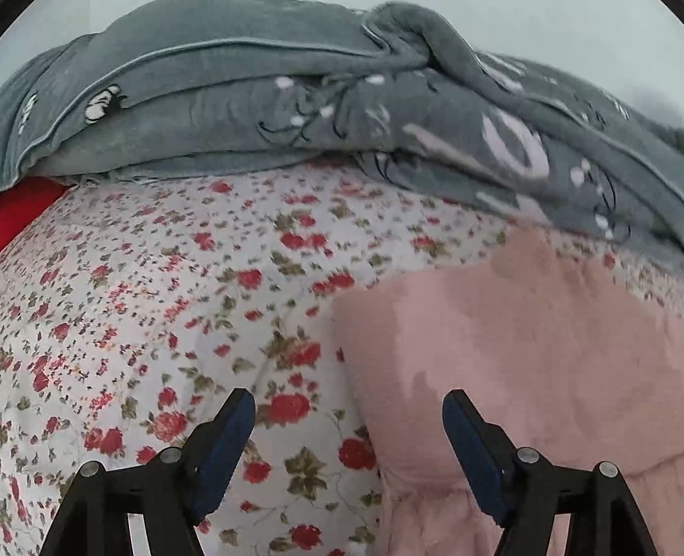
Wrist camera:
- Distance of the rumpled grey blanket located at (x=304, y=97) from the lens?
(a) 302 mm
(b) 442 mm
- a
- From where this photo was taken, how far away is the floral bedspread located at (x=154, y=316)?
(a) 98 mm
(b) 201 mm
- b
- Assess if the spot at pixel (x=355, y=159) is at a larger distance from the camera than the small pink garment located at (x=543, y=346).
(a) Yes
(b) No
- a
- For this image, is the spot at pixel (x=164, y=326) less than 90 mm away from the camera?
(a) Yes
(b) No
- b
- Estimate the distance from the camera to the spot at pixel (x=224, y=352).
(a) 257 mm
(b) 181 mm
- b
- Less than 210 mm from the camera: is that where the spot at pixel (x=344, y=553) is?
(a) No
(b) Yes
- b
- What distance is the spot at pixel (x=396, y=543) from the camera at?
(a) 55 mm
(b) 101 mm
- b
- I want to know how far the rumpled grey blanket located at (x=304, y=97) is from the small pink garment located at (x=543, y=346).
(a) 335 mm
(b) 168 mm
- a
